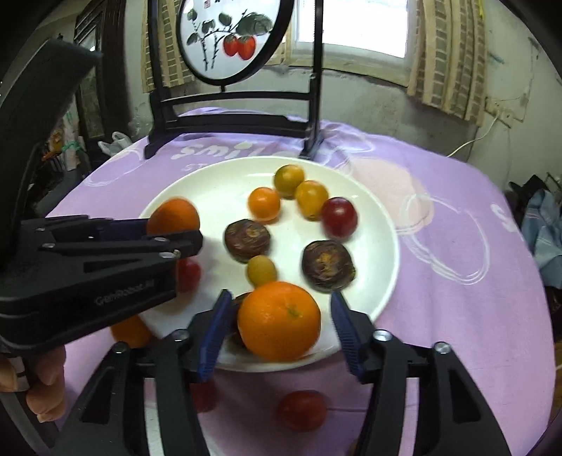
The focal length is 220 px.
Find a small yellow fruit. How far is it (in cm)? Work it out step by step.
Pixel: (260, 269)
Opposite edges: (246, 275), (274, 265)
Span in the image = sqrt((274 - 246)**2 + (275 - 265)**2) = 30 px
True span ~ 2.3 cm
Distance from the camera = focal length * true span / span in the image = 220 * 2.3 / 30 = 16.9 cm
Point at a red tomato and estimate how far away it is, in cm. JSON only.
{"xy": [303, 410], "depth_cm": 9.9}
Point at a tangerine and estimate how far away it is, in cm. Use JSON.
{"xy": [280, 315], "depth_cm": 10.2}
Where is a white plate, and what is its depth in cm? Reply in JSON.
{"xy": [219, 189], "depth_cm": 26.5}
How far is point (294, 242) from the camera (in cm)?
21.3
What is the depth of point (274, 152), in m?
0.345
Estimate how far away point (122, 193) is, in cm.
28.5
